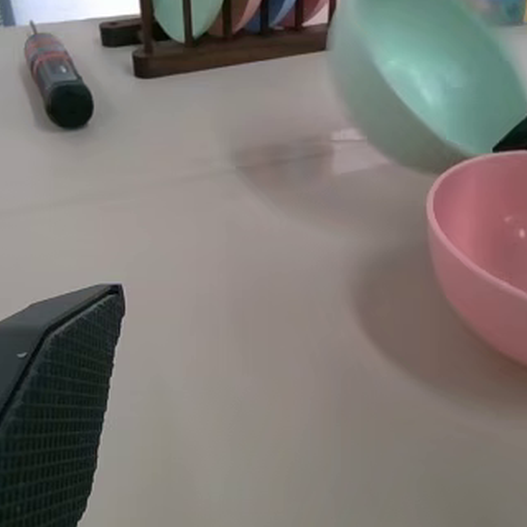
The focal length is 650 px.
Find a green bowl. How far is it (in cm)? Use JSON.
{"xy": [429, 84], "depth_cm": 42.0}
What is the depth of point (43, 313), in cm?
8.4
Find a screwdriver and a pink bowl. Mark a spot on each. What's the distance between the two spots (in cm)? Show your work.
Screwdriver: at (66, 96), depth ≈ 46.1 cm
Pink bowl: at (521, 221), depth ≈ 33.2 cm
Gap across the image ≈ 29.2 cm
Depth gap = 46.1 − 33.2 = 12.9 cm
Total distance = √(gap across the image² + depth gap²) = √(29.2² + 12.9²) = 31.9 cm
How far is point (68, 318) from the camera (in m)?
0.086
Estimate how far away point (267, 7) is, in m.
0.585
